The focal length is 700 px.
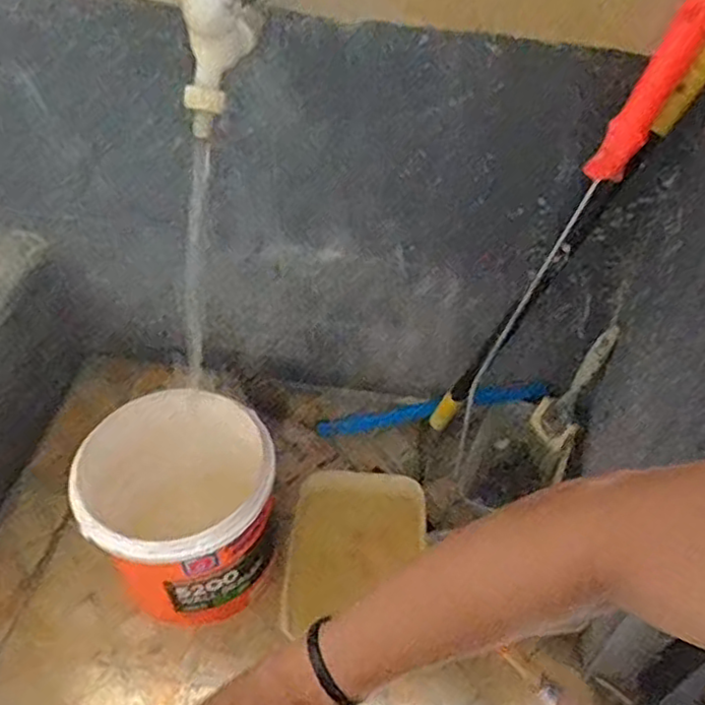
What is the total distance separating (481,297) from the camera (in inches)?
32.24

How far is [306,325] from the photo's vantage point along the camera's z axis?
90.5cm

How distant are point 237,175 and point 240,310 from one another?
182 millimetres

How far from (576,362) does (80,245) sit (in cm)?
61.3

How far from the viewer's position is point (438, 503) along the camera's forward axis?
87.5 centimetres

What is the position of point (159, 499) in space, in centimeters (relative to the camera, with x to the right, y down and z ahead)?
(-20.2, 15.5, 74.2)

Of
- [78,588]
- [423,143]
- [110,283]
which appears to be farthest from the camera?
[110,283]

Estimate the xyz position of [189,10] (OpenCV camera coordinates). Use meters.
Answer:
(-0.119, -0.249, 0.534)

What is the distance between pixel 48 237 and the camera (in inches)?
34.05

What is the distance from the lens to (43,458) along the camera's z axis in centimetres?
89.9

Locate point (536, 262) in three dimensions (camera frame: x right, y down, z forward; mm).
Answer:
(202, -98, 767)

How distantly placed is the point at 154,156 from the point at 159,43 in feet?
0.393

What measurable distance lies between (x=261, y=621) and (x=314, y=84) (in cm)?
55.7

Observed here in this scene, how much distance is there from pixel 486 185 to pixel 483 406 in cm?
29.1

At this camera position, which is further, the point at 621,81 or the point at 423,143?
the point at 423,143

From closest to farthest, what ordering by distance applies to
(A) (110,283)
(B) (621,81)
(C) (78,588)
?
(B) (621,81)
(C) (78,588)
(A) (110,283)

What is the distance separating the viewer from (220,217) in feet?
2.693

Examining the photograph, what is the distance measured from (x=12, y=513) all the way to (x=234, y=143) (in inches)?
20.10

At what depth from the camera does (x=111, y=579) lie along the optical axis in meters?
0.777

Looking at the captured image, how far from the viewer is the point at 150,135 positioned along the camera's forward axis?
74.7cm

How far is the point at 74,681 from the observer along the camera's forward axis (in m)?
0.706

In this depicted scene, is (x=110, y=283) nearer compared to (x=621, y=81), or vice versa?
(x=621, y=81)

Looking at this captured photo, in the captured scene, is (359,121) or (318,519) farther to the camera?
(318,519)
